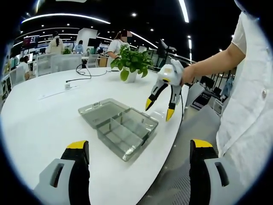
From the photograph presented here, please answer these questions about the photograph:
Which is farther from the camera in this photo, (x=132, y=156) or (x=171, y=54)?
(x=171, y=54)

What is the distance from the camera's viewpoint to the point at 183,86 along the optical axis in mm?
1294

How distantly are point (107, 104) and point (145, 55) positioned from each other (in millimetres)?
547

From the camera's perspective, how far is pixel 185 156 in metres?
0.20

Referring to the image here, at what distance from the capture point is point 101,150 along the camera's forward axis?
197 mm

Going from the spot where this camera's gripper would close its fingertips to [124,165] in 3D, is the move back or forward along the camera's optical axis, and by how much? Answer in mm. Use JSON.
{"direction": "forward", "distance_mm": 64}

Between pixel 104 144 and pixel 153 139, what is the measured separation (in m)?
0.16

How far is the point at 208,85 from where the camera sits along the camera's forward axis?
255.2 centimetres

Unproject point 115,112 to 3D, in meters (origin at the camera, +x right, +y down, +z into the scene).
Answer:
(-0.085, 0.038, 0.321)

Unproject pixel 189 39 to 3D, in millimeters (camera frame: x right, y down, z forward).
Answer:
(2558, -3137, 3144)

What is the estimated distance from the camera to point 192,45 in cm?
348.2

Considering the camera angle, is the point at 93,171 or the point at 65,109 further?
the point at 65,109

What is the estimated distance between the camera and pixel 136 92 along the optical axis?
2.002ft

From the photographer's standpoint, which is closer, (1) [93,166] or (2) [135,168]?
(1) [93,166]

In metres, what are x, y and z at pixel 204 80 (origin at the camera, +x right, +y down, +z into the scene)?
(2.433, -0.783, 2.599)

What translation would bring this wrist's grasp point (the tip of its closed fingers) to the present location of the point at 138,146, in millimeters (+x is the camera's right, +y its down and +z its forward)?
(-3, 48, 84)

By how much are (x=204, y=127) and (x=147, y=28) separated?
515.8 centimetres

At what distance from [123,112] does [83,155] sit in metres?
0.24

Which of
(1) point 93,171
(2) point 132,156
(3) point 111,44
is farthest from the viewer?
(3) point 111,44

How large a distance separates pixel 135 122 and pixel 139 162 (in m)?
0.16

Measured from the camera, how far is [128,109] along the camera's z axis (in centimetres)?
32.3

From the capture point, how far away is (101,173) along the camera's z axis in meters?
0.14

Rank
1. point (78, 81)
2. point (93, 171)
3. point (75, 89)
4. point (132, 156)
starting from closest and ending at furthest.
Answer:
point (93, 171) → point (132, 156) → point (75, 89) → point (78, 81)

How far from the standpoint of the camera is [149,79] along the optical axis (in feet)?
3.68

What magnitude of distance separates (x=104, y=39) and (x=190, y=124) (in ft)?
19.79

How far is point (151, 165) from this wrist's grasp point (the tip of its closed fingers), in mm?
135

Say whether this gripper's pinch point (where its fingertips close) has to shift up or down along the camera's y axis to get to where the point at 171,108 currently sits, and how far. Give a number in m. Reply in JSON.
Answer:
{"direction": "up", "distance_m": 0.036}
